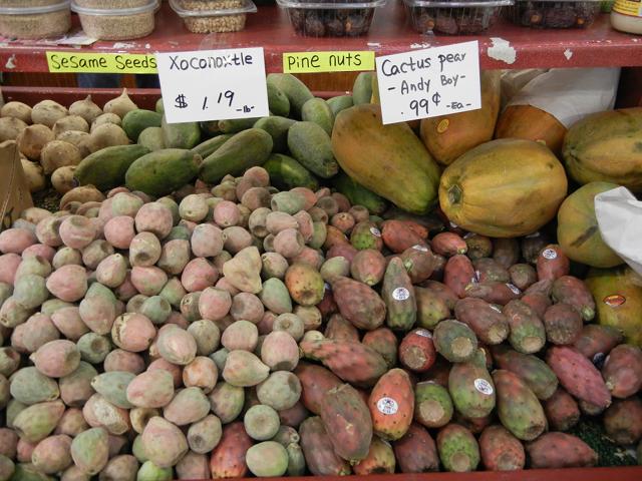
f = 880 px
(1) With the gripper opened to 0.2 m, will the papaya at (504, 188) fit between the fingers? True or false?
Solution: true
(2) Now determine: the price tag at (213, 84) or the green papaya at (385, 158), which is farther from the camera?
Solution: The green papaya is the farther one.
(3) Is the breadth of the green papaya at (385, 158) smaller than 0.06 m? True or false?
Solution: false
